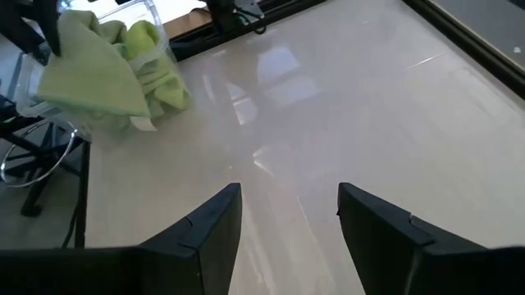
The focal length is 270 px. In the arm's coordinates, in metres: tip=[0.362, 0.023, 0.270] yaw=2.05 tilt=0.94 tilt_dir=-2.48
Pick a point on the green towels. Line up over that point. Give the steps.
Green towels: at (107, 65)
Where the gripper would land: (327, 276)
Gap right in the image ≈ -0.296 m
Gap up in the image ≈ 0.283 m
Image right, in the arm's axes = (cos(yaw), sin(yaw)) = (cos(2.05), sin(2.05)) = (-0.461, 0.887)
Image up, in the arm's axes = (-sin(yaw), cos(yaw)) = (-0.887, -0.461)
Move = gap right * image right + gap up * image up = -0.296 * (-0.461, 0.887) + 0.283 * (-0.887, -0.461) = (-0.115, -0.393) m
New position = tip + move = (0.362, 0.023) + (-0.115, -0.393) = (0.247, -0.370) m
Distance to move = sqrt((-0.115)^2 + (-0.393)^2) = 0.409 m
Already lined up (within 0.02 m)? 0.409 >= 0.02, so no
